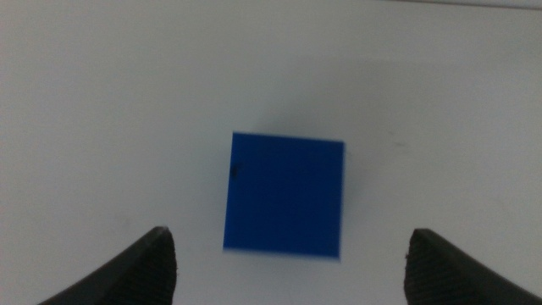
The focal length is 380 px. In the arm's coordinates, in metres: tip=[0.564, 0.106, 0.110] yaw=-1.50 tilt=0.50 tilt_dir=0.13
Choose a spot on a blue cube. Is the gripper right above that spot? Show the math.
Blue cube: pixel (284, 189)
Going straight down, the gripper lands at: (290, 241)
Gap right in the picture ≈ -0.002 m
Gap up in the picture ≈ 0.022 m
Picture right, in the arm's axes = (cos(yaw), sin(yaw)) = (cos(-1.50), sin(-1.50)) = (0.071, -0.997)
Picture up, in the arm's axes = (-sin(yaw), cos(yaw)) = (0.997, 0.071)
Move = gap right × picture right + gap up × picture up = -0.002 × (0.071, -0.997) + 0.022 × (0.997, 0.071) = (0.022, 0.004) m
Goal = tip + move = (0.564, 0.106) + (0.022, 0.004) = (0.586, 0.110) m
Distance to move = √(0.022² + 0.004²) = 0.022 m
Lined up (within 0.02 m)? 0.022 ≥ 0.02, so no
